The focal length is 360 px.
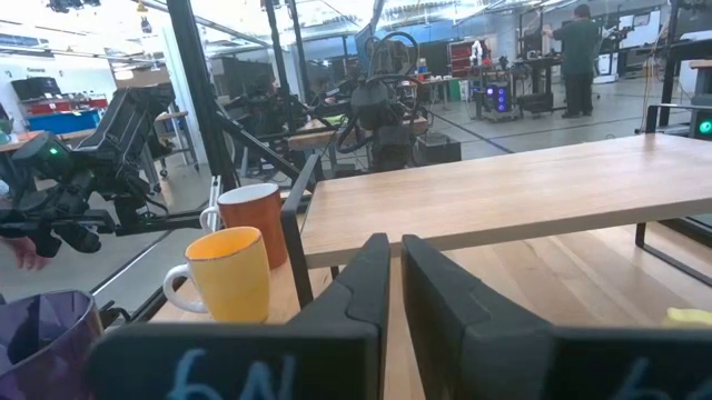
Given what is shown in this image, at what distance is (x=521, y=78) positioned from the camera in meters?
4.09

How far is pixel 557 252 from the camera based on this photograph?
0.47 metres

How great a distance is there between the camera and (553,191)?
295mm

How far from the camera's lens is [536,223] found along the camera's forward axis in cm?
25.0

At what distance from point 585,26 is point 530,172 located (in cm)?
442.6

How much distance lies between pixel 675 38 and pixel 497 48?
5.151 ft

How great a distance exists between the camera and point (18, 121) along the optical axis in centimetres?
287.9

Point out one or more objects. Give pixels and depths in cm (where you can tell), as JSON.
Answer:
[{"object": "dark purple mug", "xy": [42, 341]}, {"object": "reddish-brown mug", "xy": [251, 210], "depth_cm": 51.1}, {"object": "yellow-orange handled mug", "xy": [228, 275], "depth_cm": 38.4}, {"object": "long light-wood shelf board", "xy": [500, 200], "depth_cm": 29.4}]

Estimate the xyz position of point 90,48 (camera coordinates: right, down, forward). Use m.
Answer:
(-2.857, -1.631, 3.848)

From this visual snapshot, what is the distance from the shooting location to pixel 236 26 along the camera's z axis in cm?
370.1

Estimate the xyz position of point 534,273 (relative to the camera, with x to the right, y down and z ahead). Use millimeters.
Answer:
(219, 92, 435)

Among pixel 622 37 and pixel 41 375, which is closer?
pixel 41 375

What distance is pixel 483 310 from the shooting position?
64 millimetres

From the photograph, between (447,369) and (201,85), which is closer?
(447,369)

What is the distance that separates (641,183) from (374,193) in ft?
0.72

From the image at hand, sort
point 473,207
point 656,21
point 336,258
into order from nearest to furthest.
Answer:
1. point 336,258
2. point 473,207
3. point 656,21

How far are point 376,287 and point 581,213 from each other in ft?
0.78

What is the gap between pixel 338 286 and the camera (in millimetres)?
72
